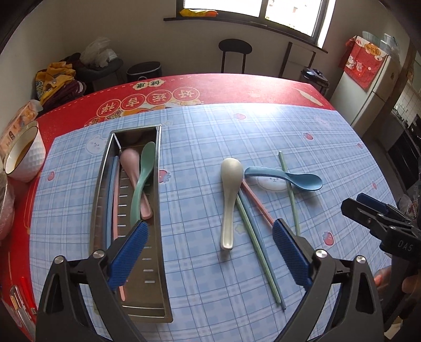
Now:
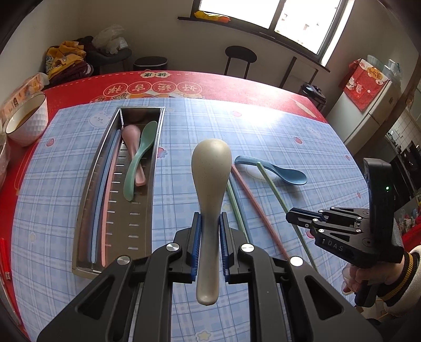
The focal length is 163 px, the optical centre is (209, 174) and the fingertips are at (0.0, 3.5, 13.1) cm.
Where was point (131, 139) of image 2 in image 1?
[130, 166]
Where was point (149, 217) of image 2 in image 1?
[160, 249]
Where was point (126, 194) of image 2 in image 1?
[134, 228]
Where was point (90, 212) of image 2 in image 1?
[102, 249]
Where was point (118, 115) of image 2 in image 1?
[113, 139]
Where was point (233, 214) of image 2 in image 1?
[247, 234]
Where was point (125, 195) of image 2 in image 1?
[133, 229]
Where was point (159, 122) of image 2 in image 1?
[157, 142]
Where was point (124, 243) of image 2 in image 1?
[140, 277]
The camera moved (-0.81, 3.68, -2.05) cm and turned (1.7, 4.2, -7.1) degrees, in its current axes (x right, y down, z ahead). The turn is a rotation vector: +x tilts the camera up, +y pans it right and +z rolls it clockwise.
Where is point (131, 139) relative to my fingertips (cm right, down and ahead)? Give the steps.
Same point in image 1: (130, 166)
Lens distortion: too large to triangulate
Depth ≈ 24.5 cm
Right of the camera ≈ -13.1 cm
Down from the camera ≈ -5.9 cm
Offset = (right, down, depth) - fingertips = (-13.1, -5.9, 24.5) - (0.0, 3.5, 13.1) = (-13.1, -9.4, 11.4) cm
Would the fingertips close on that exact spot? no
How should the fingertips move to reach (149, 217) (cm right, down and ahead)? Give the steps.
Same point in image 1: (160, 249)
Lens distortion: too large to triangulate
Depth ≈ 16.4 cm
Right of the camera ≈ -6.4 cm
Down from the camera ≈ 4.6 cm
Offset = (right, down, depth) - fingertips = (-6.4, 4.6, 16.4) - (0.0, 3.5, 13.1) = (-6.4, 1.1, 3.3) cm
Would the fingertips close on that exact spot? no
